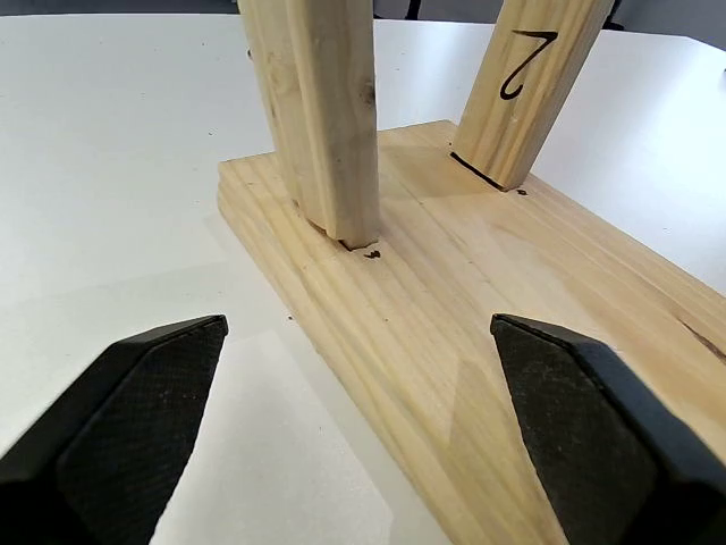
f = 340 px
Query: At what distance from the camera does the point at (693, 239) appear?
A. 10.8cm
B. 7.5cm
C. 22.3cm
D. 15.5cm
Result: C
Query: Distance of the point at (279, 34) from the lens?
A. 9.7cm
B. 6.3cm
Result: A
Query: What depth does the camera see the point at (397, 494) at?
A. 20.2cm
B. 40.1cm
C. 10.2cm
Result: C
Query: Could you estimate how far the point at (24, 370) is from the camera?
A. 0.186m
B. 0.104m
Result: B
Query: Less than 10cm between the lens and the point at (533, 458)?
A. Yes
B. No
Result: A
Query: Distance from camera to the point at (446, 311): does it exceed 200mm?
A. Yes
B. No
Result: B
